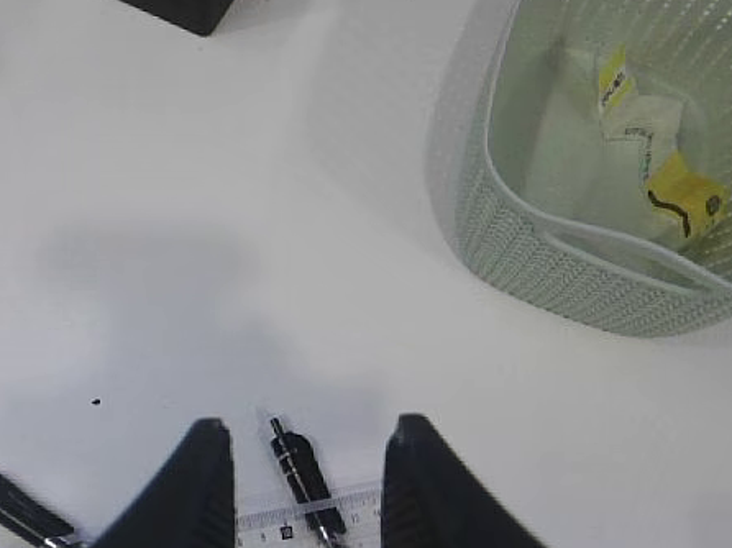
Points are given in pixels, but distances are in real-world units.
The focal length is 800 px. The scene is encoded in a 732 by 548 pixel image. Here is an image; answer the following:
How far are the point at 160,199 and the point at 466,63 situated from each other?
0.20m

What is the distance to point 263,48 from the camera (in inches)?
18.25

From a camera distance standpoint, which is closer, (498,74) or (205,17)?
(498,74)

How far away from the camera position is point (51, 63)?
0.43 m

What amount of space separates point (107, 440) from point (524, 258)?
0.20m

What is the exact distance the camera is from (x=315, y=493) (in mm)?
349

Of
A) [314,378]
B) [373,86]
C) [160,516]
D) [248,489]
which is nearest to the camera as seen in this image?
[160,516]

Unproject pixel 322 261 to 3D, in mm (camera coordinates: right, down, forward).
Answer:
(-22, -6, 409)

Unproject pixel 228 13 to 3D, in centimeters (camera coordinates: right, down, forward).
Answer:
(-8.1, -15.3, 47.1)

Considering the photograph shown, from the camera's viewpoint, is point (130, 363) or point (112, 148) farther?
point (112, 148)

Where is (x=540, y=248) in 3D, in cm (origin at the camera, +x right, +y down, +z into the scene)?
(7.5, -1.1, 35.1)

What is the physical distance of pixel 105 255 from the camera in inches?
15.35

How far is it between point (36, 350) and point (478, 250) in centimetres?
21.3

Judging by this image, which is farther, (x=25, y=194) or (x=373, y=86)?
(x=373, y=86)

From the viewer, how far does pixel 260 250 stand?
40.6 cm

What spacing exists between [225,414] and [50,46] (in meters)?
0.23

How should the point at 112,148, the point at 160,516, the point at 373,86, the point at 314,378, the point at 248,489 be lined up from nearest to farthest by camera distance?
the point at 160,516
the point at 248,489
the point at 314,378
the point at 112,148
the point at 373,86

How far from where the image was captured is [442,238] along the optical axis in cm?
42.7

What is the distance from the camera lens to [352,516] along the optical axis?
0.35m

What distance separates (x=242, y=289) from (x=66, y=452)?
0.361 ft

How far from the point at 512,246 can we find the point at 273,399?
0.13 m

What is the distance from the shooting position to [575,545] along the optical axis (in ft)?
1.21

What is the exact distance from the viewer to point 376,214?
42.7cm
